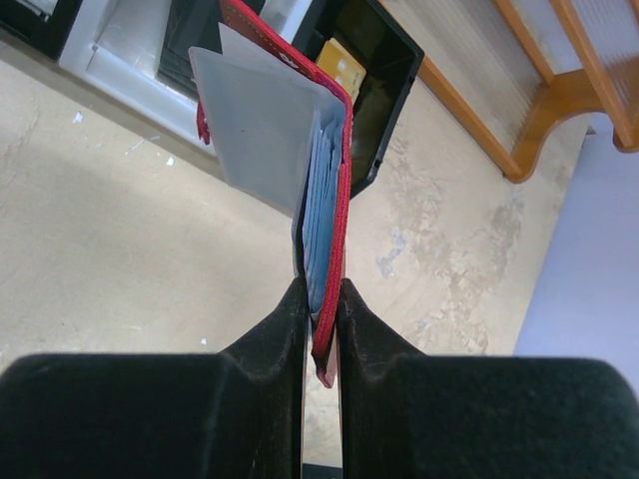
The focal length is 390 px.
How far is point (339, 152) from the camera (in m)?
0.126
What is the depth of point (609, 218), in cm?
68.3
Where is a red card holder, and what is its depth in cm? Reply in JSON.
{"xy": [238, 15], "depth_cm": 14.5}
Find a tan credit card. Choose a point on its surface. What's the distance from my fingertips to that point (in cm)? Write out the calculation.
Where the fingertips would meet: pixel (323, 286), depth ≈ 15.0 cm
Tan credit card: pixel (335, 60), depth ≈ 39.0 cm
Forward = object depth - fingertip depth = 39.0 - 15.0 = 24.0 cm
Right of the fingertips ≈ 1.1 cm
Down from the fingertips ≈ -20.0 cm
Straight-line distance = sqrt(forward^2 + right^2 + down^2) = sqrt(24.0^2 + 1.1^2 + (-20.0)^2) = 31.3 cm
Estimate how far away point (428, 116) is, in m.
0.494
